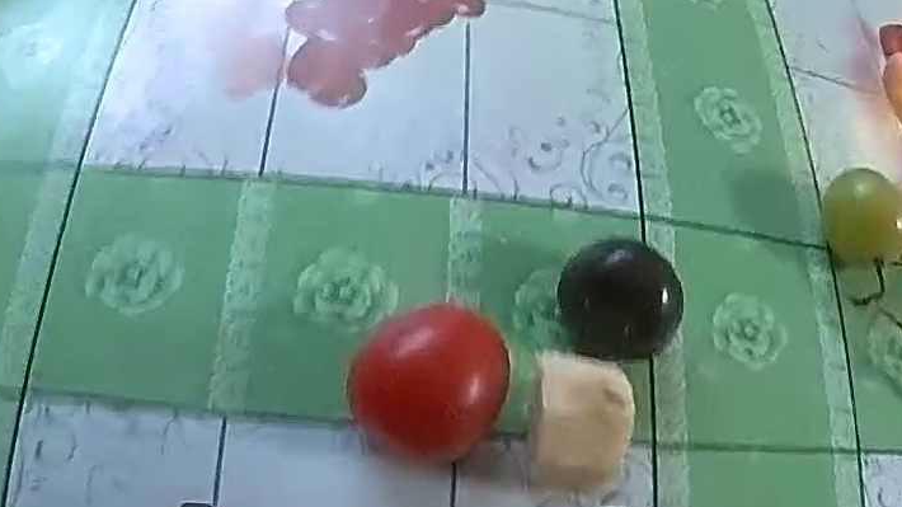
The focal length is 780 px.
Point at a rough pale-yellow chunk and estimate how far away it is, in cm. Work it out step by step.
Pixel: (582, 422)
Opposite edges: (578, 495), (588, 358)
Apparent size = √((588 − 578)² + (495 − 358)²) = 137 px
Real size ≈ 2.7 cm
Distance = focal length × real size ÷ apparent size = 780 × 2.7 ÷ 137 = 15.4 cm
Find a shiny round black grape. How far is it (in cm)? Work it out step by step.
Pixel: (620, 299)
Opposite edges: (555, 295), (682, 304)
Apparent size = √((682 − 555)² + (304 − 295)²) = 127 px
Real size ≈ 2.8 cm
Distance = focal length × real size ÷ apparent size = 780 × 2.8 ÷ 127 = 17.2 cm
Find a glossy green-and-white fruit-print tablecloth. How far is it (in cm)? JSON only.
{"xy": [182, 273], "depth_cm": 17.4}
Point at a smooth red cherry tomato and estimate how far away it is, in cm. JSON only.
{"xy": [430, 381], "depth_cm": 14.7}
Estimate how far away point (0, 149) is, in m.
0.18
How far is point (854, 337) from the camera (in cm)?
19.1
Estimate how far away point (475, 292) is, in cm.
18.0
